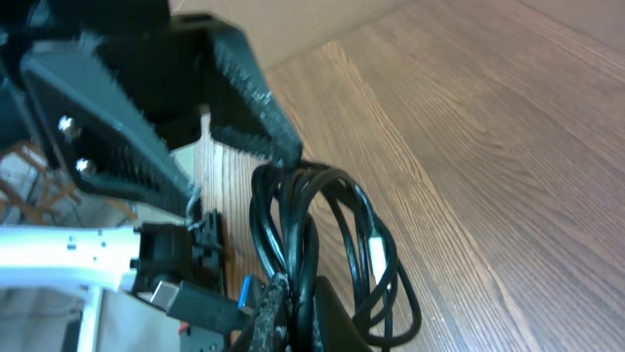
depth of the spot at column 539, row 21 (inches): 25
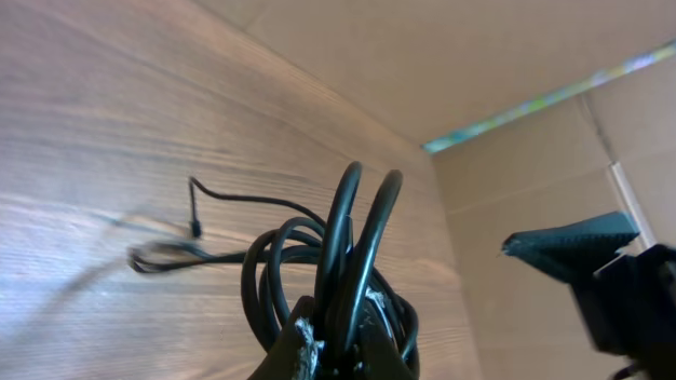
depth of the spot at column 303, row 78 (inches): 29
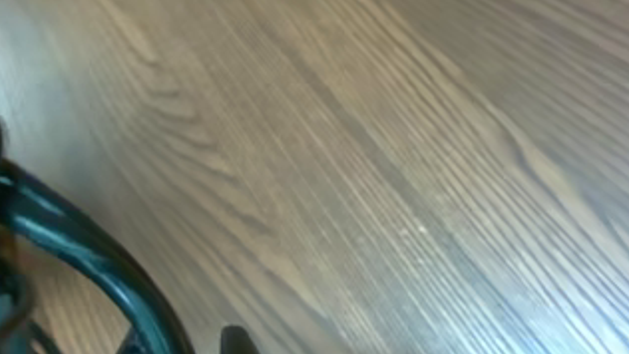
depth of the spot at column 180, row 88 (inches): 20
